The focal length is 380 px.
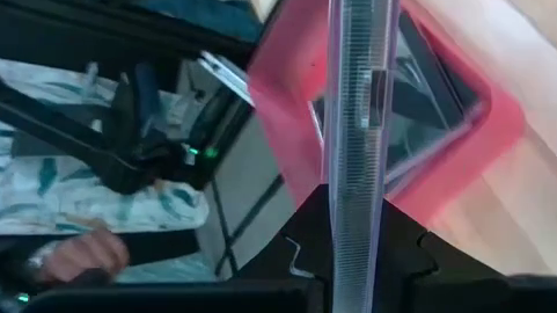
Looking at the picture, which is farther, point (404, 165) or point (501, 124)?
point (404, 165)

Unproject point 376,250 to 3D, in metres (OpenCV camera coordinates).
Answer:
(0.019, 0.018, 0.071)

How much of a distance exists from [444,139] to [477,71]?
0.189ft

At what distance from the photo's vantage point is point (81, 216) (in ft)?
7.922

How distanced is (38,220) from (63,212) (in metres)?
0.125

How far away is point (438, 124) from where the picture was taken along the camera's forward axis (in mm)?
289

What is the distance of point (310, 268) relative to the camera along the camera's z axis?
2.42 inches

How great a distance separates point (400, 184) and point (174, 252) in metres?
2.384

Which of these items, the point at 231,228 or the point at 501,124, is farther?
the point at 231,228

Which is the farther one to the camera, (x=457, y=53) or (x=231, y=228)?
(x=231, y=228)

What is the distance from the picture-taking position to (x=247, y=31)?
0.482m

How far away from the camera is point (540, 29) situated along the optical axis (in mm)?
237

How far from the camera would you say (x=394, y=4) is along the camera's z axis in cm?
5.9

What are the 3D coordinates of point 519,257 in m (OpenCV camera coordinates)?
(0.161, 0.068, 0.239)

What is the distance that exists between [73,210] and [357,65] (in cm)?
268.3

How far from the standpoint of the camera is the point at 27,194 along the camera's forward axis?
232.8 cm

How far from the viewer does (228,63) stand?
18.26 inches
